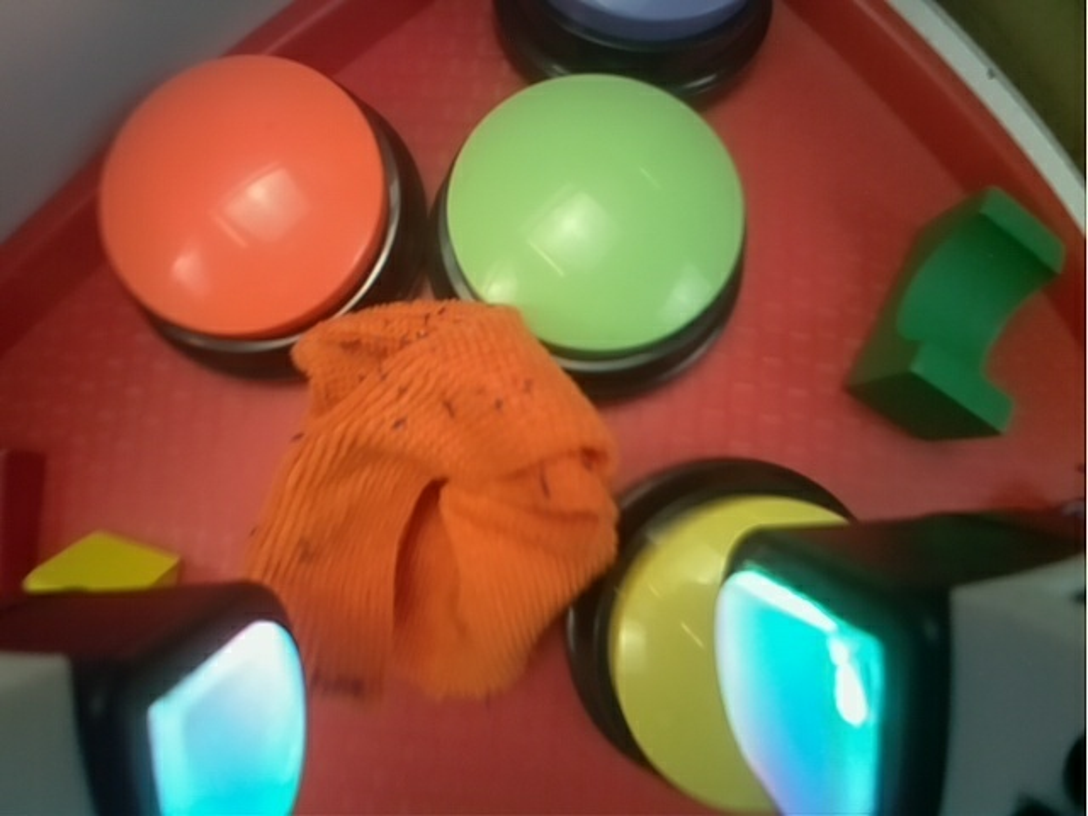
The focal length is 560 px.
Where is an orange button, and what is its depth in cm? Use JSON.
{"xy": [243, 177], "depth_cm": 12.8}
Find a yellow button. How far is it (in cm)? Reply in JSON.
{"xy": [691, 653], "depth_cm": 12.2}
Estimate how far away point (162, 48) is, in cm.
14.0
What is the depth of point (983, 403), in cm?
13.0
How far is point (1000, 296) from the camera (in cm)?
14.4
